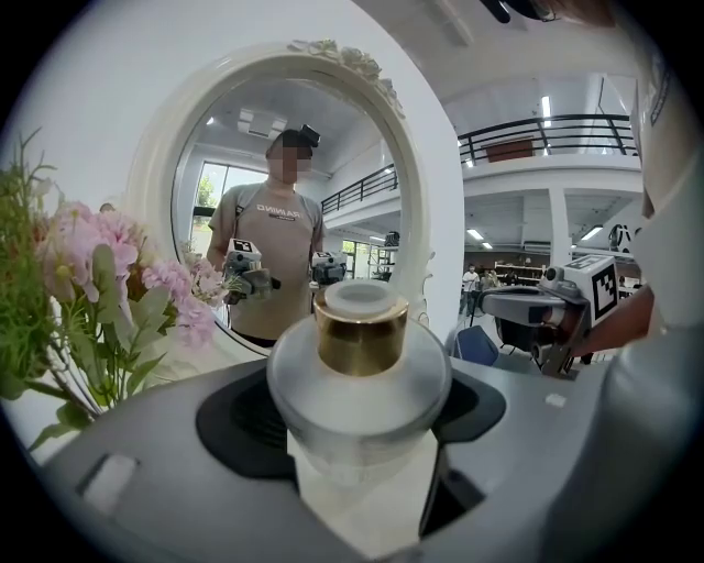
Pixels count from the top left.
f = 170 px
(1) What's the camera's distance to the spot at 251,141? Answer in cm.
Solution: 327.7 cm
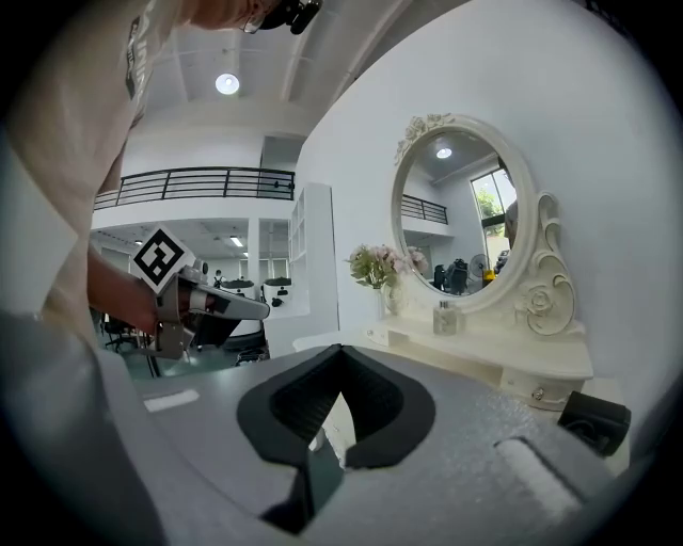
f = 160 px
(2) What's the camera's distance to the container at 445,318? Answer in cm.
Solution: 39.3 cm
